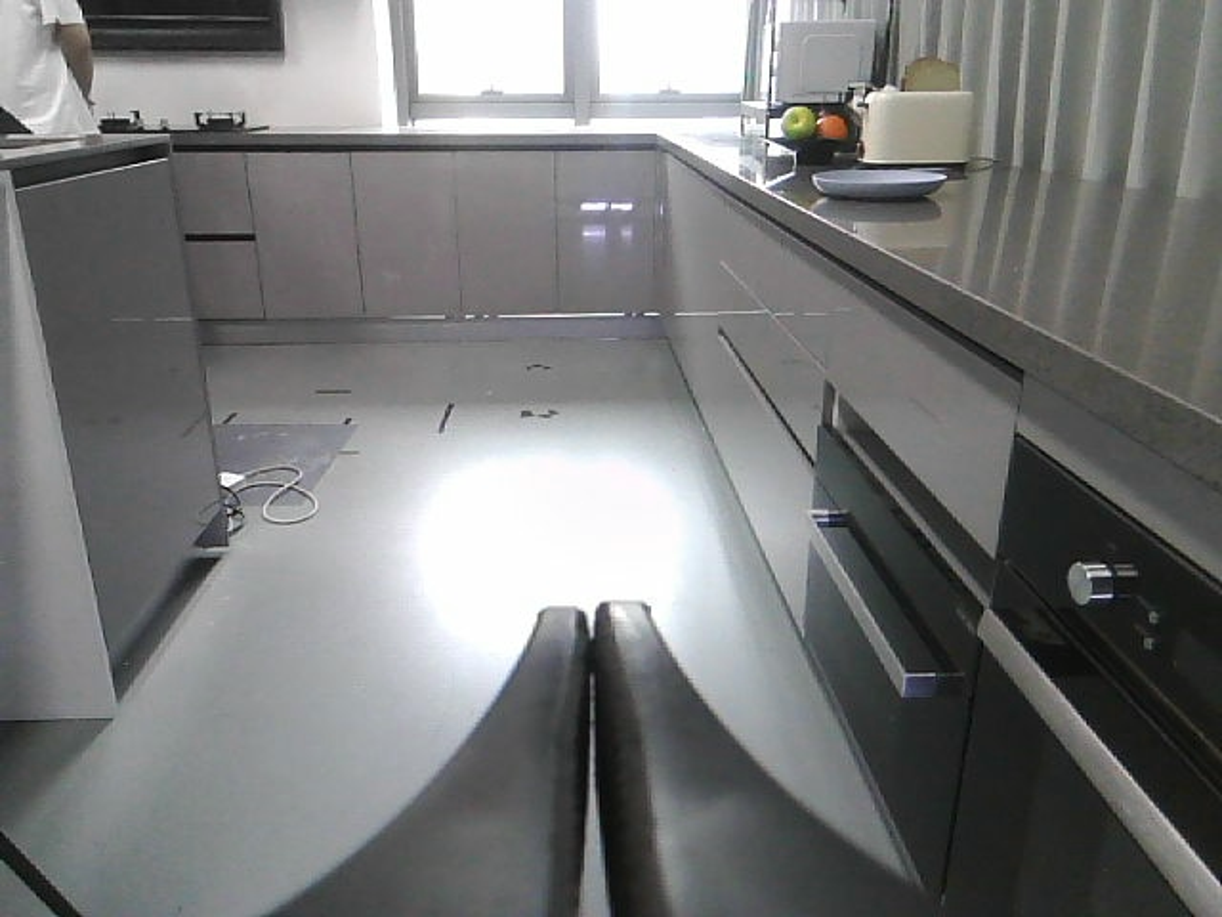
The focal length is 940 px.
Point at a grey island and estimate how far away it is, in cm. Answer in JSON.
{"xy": [117, 384], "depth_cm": 166.5}
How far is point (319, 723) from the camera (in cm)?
157.5
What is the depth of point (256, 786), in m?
1.431
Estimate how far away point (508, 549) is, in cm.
218.0
